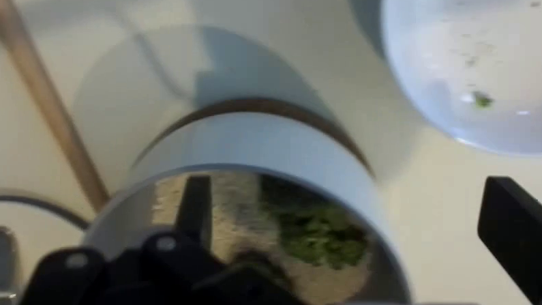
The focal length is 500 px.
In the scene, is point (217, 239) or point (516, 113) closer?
point (516, 113)

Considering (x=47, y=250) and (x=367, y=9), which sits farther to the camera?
(x=47, y=250)

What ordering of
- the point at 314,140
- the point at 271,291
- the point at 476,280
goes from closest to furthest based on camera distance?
the point at 271,291 < the point at 314,140 < the point at 476,280

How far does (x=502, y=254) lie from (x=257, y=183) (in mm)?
232

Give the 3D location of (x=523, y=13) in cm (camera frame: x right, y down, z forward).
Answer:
(15.9, -8.8, 32.2)

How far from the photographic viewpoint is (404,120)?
363mm

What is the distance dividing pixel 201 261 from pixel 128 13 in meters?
0.282

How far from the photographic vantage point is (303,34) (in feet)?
1.130

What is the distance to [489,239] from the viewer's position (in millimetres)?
158

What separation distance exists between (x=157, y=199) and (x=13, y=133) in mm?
131

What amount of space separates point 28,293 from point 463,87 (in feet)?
1.003

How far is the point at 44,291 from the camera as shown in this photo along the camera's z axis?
9.7cm

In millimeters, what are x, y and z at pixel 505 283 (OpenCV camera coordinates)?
(186, 104, 410)

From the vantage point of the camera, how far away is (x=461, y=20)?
0.325 meters

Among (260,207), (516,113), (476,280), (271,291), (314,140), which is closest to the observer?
(271,291)

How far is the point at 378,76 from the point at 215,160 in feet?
0.499

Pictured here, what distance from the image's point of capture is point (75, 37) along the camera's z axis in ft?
1.176

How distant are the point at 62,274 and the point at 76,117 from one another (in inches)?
12.12

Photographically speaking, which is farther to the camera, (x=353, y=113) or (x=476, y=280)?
(x=476, y=280)

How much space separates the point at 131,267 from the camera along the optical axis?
113mm

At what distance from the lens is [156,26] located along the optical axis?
1.150 ft

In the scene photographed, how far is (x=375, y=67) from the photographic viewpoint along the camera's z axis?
35.0cm

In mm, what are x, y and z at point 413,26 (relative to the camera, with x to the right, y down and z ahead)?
(92, -81, 326)
